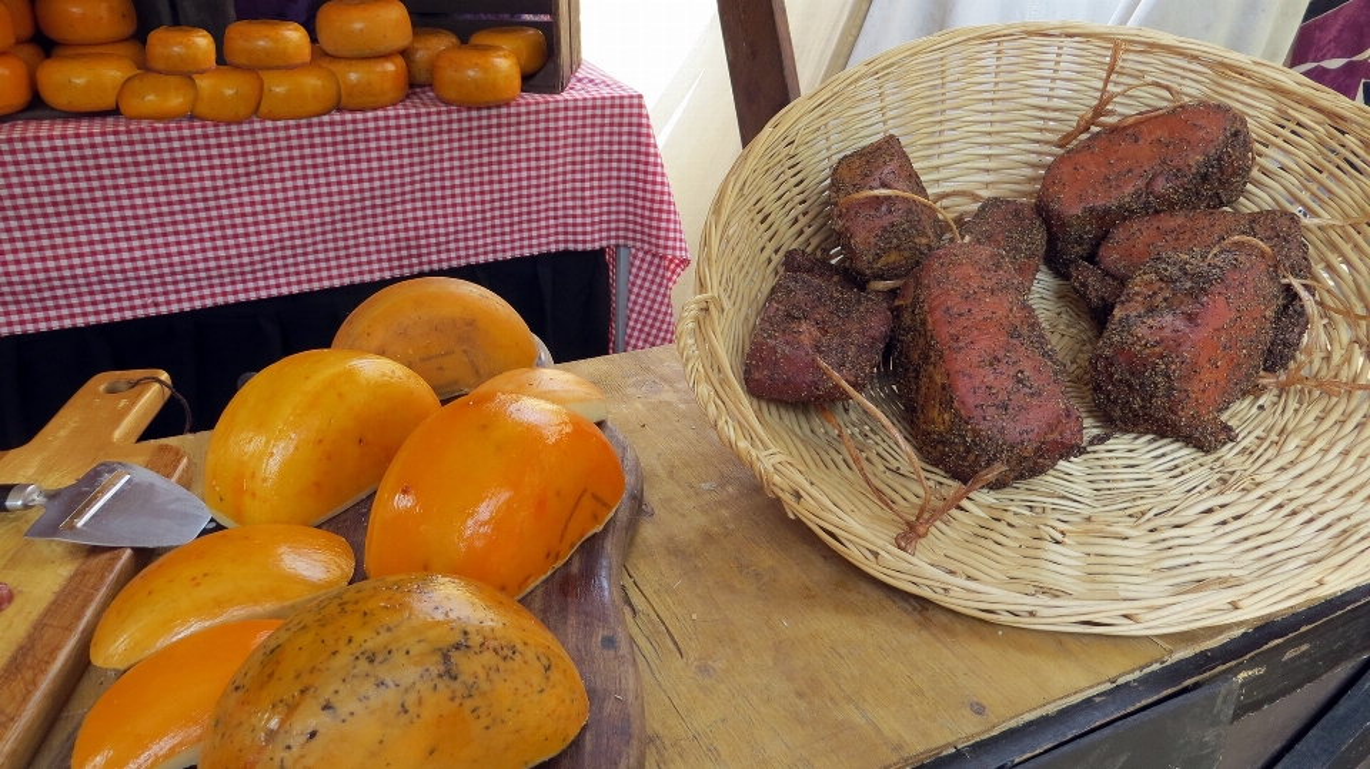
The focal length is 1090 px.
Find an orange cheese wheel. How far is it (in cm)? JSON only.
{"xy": [494, 492], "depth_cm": 75.4}
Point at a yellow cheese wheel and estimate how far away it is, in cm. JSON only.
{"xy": [219, 587], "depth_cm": 72.4}
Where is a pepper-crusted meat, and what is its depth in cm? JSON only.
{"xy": [979, 371], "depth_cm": 90.4}
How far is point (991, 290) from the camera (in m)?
0.944
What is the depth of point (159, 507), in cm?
85.3
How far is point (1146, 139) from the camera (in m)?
1.123
